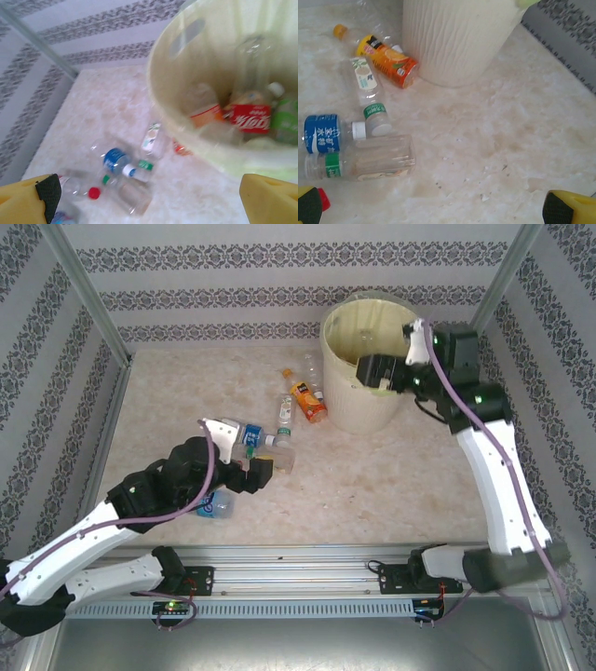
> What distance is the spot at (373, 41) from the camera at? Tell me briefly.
The spot at (373, 41) sits about 46.1 centimeters away.
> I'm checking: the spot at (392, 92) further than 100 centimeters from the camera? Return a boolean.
False
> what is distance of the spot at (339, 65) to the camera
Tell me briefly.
I'd say 47.5 centimeters.
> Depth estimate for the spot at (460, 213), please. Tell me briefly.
Around 37.1 centimeters.
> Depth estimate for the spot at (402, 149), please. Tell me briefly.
Around 35.3 centimeters.
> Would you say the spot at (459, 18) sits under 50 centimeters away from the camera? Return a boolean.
True
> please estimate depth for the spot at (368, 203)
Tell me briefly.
I'd estimate 34.1 centimeters.
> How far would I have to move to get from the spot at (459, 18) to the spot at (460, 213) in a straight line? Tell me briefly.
Approximately 31.7 centimeters.
